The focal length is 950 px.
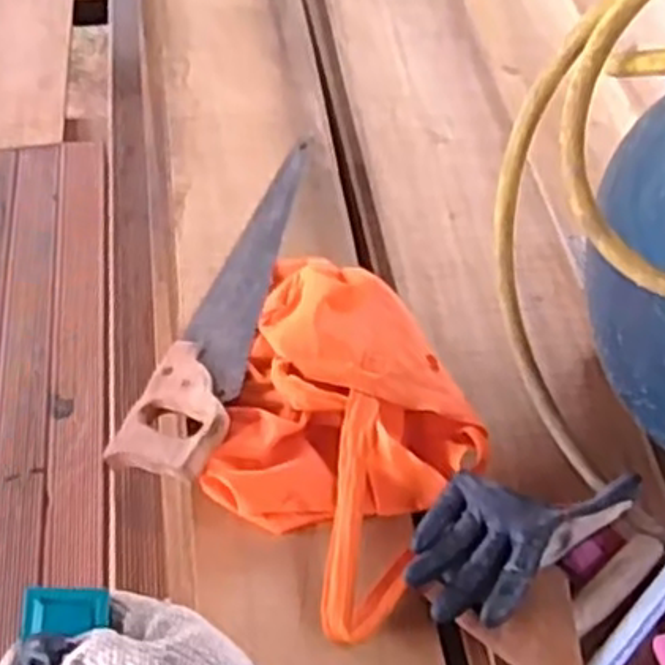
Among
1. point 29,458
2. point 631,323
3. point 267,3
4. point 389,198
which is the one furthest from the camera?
point 267,3

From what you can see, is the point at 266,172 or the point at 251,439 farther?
the point at 266,172

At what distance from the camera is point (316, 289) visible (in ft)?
2.866

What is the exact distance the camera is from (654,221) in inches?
28.29

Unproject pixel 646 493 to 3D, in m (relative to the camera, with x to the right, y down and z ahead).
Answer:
(0.268, 0.137, 0.801)

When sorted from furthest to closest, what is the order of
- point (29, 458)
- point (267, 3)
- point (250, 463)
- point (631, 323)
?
1. point (267, 3)
2. point (29, 458)
3. point (250, 463)
4. point (631, 323)

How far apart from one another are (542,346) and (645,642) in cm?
32.4

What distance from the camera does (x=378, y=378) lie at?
32.20 inches

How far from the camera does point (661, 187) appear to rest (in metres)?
0.719

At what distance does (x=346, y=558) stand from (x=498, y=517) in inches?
4.86

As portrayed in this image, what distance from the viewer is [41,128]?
167.1cm

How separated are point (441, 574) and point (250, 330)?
0.295 m

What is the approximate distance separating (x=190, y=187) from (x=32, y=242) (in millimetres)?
461

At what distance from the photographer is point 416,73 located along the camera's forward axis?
1219 millimetres

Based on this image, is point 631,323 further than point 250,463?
No

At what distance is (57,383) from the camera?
125.8 centimetres

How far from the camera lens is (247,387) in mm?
837

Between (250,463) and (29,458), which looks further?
(29,458)

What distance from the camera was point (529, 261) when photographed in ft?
3.295

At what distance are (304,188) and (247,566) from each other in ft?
1.547

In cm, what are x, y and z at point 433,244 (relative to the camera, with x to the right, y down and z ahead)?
(10.7, -9.3, 101.4)

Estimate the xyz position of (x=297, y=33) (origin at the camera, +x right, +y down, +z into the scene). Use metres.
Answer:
(-0.046, -0.396, 1.296)

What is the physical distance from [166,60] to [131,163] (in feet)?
0.661
